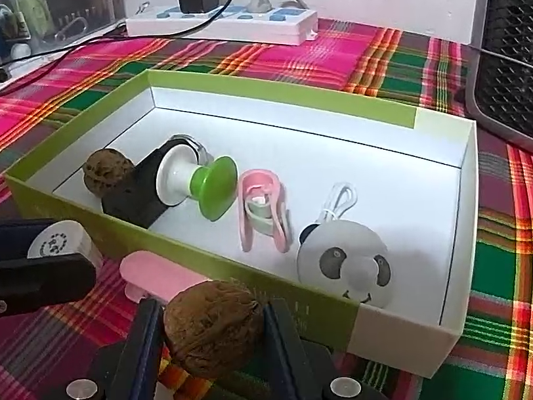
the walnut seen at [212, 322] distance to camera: 10.6 centimeters.
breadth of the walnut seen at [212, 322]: 2.8 centimeters.
